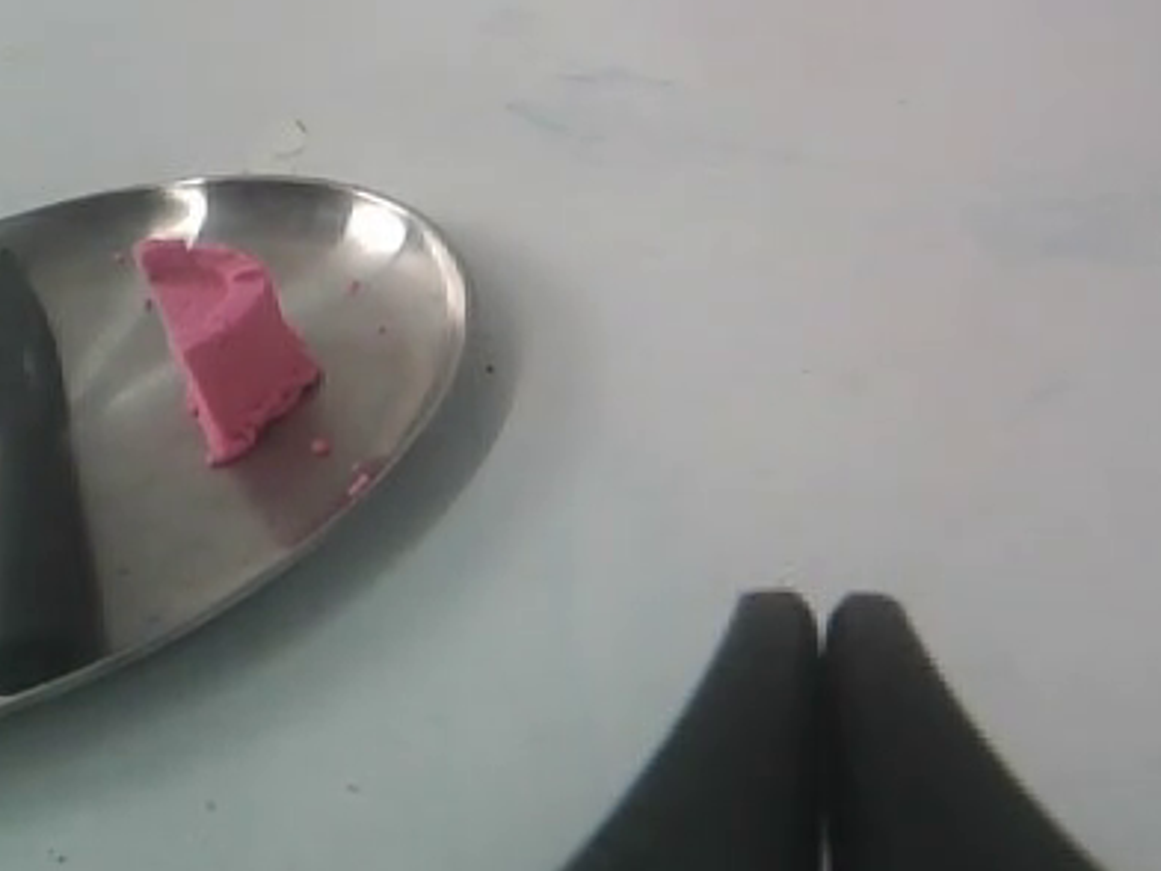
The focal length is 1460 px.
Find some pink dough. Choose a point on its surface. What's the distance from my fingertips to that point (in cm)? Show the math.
Where the fingertips would meet: pixel (792, 693), depth ≈ 12.0 cm
Pink dough: pixel (247, 365), depth ≈ 45.1 cm
Ahead = object depth − fingertip depth = 45.1 − 12.0 = 33.1 cm
Right of the fingertips ≈ -16.9 cm
Down from the fingertips ≈ -1.3 cm
Total distance = √(ahead² + right² + down²) = √(33.1² + (-16.9)² + (-1.3)²) = 37.2 cm
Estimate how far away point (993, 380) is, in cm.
44.3
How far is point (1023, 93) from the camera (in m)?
0.598
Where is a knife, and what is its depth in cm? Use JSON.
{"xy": [37, 617], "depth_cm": 38.5}
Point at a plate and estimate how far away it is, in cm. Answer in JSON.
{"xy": [193, 534], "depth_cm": 42.4}
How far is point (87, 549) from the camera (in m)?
0.421
